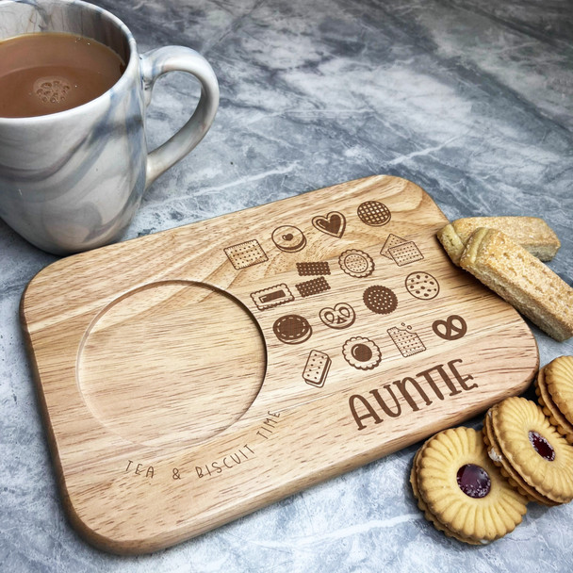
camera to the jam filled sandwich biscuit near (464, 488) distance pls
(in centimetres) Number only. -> 45.4
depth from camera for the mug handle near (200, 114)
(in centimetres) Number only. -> 52.6
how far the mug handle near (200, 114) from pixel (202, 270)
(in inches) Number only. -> 3.5
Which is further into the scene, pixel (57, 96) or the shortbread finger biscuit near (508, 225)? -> shortbread finger biscuit near (508, 225)
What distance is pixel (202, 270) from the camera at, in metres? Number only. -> 0.519
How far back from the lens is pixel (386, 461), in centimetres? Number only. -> 48.1
